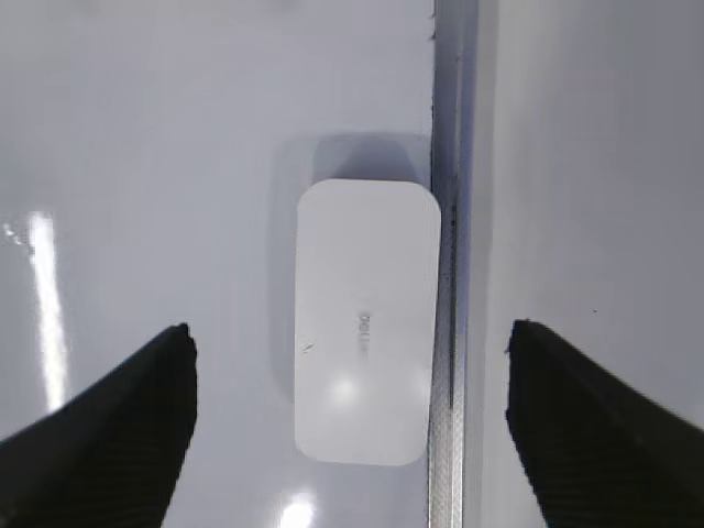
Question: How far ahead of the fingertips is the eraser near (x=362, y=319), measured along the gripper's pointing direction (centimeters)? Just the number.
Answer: 10.7

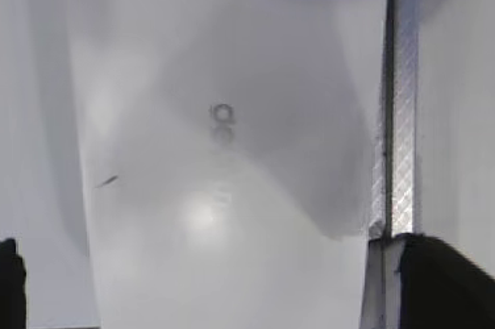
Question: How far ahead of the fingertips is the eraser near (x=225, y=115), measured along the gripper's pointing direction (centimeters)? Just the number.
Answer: 2.8

